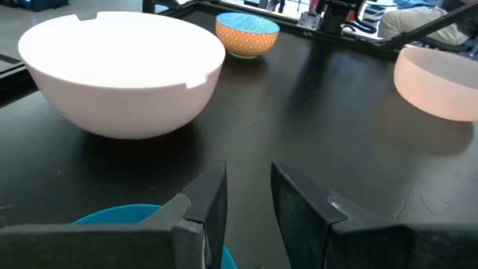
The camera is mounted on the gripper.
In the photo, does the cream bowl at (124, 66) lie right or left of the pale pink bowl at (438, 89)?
left
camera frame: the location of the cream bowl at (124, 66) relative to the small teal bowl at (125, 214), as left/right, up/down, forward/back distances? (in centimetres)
left: 6.8 centimetres, then up: 14.3 centimetres, then forward: 17.0 centimetres
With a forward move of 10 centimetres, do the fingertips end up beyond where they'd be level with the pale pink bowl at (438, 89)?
no
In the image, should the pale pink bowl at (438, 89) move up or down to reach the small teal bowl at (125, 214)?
down
